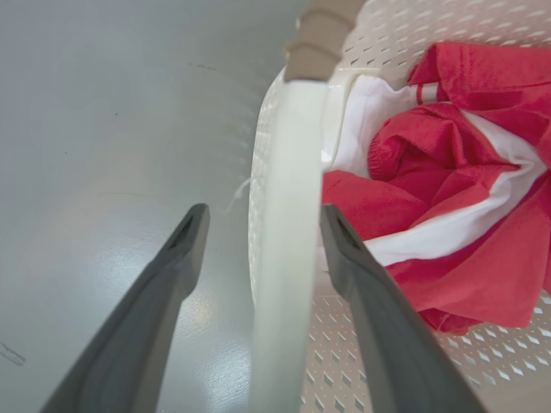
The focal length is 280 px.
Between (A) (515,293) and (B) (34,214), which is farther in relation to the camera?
(B) (34,214)

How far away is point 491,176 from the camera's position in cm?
14.8

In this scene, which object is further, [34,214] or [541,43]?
[34,214]

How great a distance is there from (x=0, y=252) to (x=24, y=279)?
0.026 metres

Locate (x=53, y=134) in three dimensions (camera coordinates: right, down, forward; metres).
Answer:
(-0.146, -0.048, 0.171)

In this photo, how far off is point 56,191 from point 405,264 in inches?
9.10

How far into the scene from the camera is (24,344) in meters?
0.202

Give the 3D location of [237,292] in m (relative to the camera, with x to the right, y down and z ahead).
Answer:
(-0.031, 0.070, 0.232)

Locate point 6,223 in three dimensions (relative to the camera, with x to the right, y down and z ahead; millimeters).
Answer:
(-188, 12, 179)

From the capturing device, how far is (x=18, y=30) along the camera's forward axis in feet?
0.485

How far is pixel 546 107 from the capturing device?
0.466 feet

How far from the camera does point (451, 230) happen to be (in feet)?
0.495

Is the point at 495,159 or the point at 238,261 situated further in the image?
the point at 238,261

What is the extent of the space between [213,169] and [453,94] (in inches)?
6.15

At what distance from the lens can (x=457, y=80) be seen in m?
0.154

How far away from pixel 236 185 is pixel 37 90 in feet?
0.470

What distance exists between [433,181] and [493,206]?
0.100ft

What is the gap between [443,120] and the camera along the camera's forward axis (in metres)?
0.158

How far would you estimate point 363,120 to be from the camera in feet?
0.601

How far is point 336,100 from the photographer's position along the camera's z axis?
181mm

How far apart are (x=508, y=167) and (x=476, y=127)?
2.6cm
